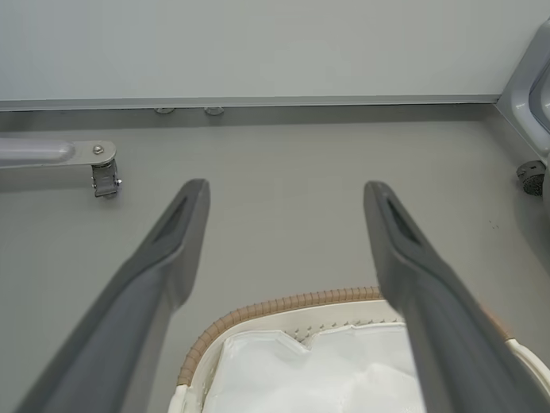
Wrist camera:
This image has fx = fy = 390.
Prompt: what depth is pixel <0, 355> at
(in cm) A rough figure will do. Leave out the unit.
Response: 45

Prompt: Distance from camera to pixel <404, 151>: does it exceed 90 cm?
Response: no

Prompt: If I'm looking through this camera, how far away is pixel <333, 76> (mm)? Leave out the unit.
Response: 641

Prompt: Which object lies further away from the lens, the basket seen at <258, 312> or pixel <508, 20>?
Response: pixel <508, 20>

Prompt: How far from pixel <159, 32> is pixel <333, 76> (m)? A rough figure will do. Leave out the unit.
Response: 0.29

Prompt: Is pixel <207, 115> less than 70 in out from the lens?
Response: yes

